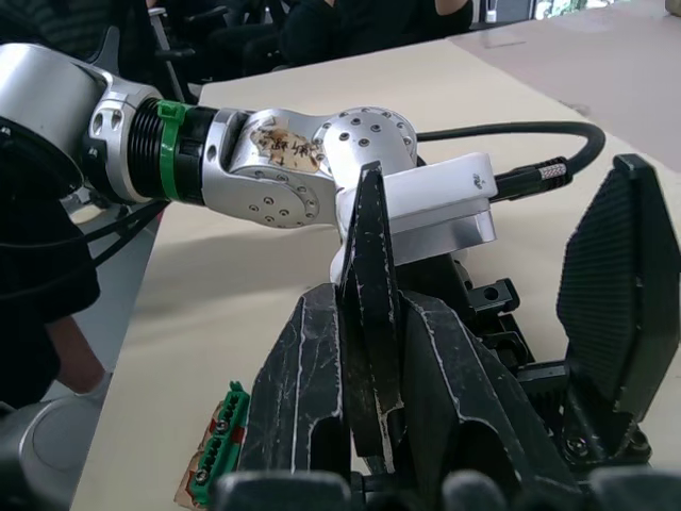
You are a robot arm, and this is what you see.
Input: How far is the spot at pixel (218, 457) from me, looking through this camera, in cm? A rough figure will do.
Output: About 17 cm
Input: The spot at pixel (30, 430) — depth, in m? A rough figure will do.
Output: About 0.31 m
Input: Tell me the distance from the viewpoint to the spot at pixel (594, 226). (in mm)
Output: About 83 mm
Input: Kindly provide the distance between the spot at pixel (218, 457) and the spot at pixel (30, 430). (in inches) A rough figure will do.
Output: About 9 in
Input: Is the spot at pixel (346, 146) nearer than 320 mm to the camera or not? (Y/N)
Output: Y
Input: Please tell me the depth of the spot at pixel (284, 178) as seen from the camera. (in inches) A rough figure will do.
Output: About 8 in
